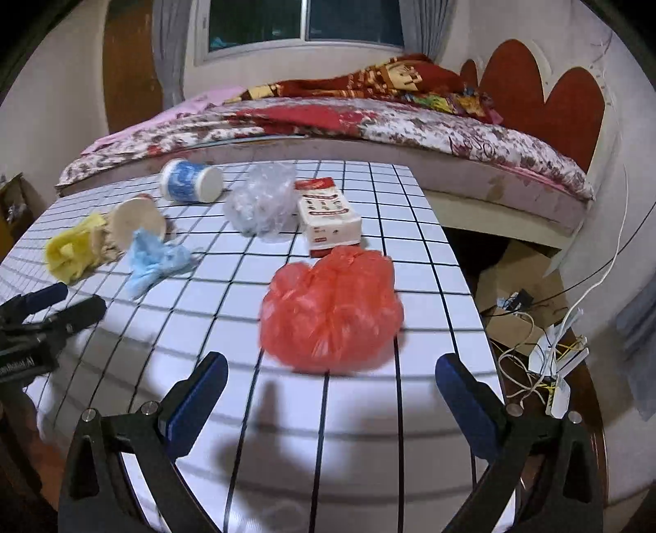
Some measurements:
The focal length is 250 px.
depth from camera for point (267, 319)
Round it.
The depth is 14 centimeters.

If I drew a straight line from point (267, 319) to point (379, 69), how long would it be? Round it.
Looks like 168 centimeters.

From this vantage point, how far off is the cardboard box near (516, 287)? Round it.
Looks like 74 centimeters.

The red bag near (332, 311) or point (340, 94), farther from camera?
Probably point (340, 94).

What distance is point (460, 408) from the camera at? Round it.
Approximately 8 centimeters.

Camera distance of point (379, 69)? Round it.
The camera is 111 centimeters from point (379, 69).

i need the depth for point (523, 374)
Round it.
That's 56 centimeters.

